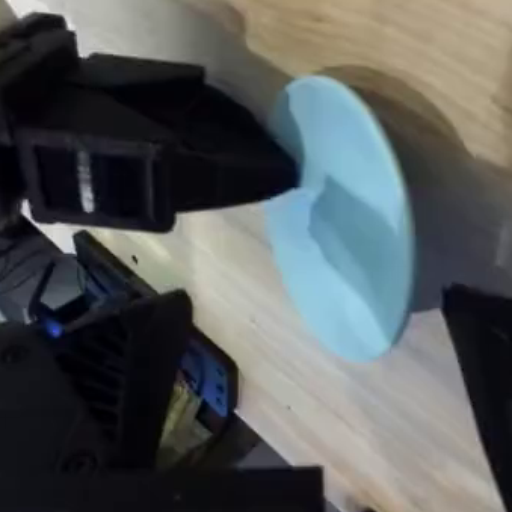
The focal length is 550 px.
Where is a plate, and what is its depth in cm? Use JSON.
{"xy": [355, 274], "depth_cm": 22.0}
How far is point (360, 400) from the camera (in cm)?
31.8
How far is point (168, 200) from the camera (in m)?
0.205
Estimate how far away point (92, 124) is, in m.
0.195
